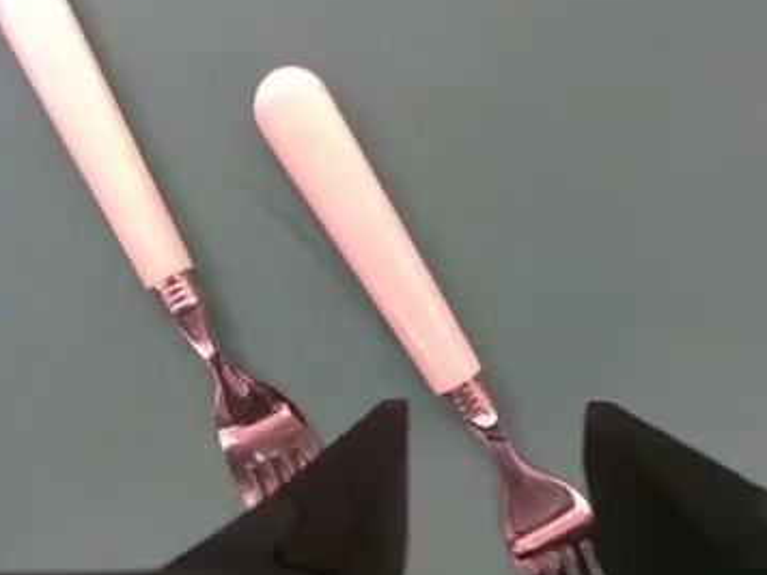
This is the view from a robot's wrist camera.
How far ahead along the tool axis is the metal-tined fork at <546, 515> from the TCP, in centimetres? Something like 4.1cm.
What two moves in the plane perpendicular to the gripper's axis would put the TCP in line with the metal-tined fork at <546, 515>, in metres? Move 0.016m to the right and 0.047m down.
